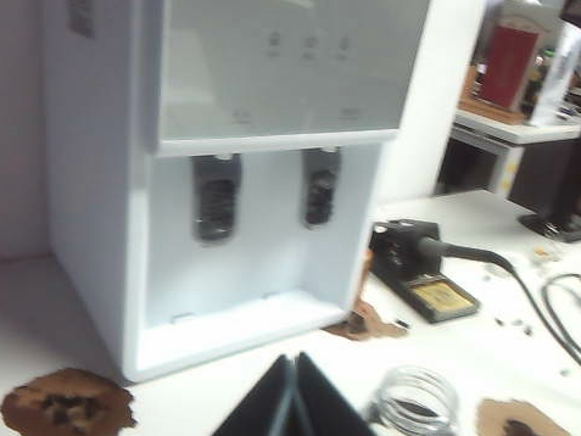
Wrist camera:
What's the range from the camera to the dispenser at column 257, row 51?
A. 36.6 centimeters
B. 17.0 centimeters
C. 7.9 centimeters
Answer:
A. 36.6 centimeters
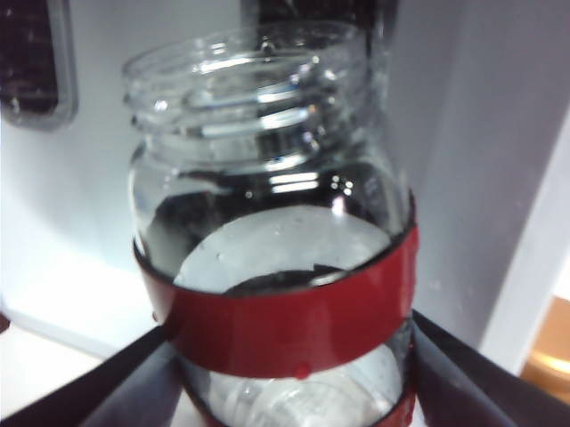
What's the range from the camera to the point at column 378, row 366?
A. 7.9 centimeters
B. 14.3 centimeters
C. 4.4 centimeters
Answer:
A. 7.9 centimeters
